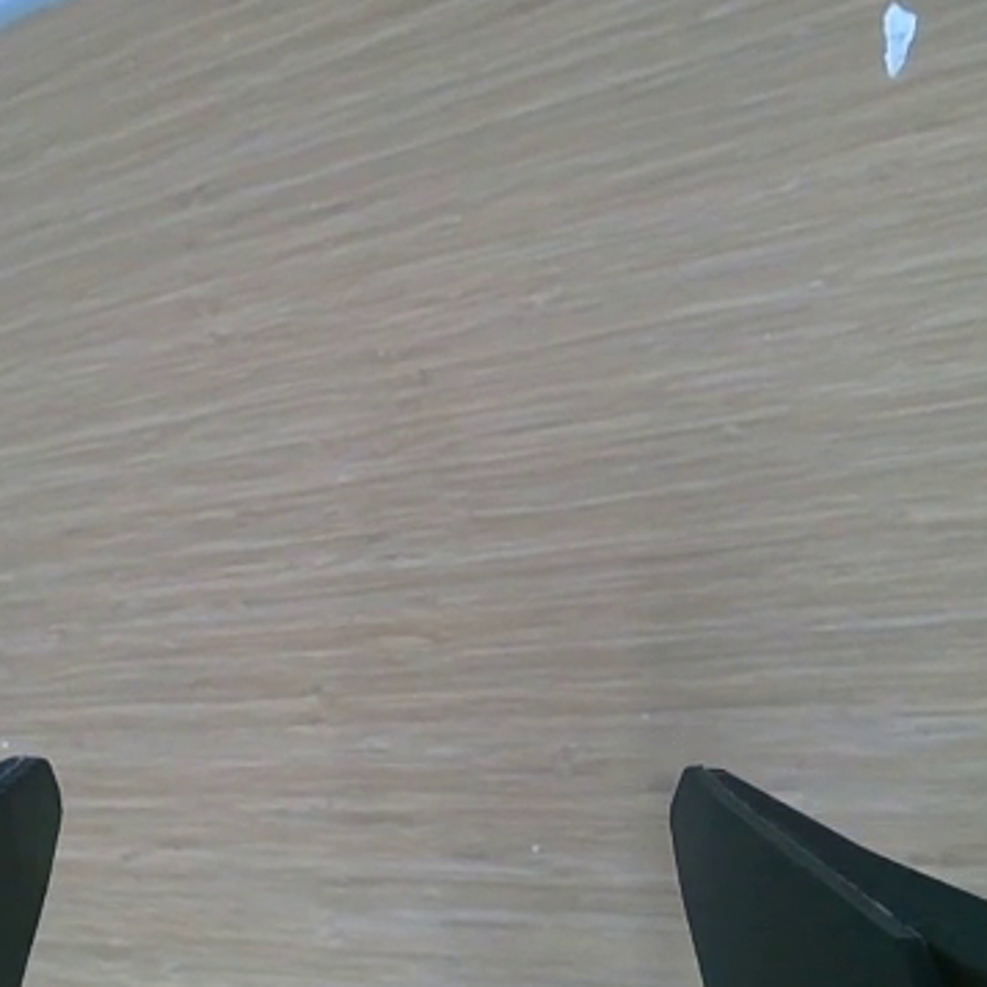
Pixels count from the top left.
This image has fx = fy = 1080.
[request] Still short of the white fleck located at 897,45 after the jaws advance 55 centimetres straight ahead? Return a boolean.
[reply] false
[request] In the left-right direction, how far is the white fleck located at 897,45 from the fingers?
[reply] right: 19 centimetres
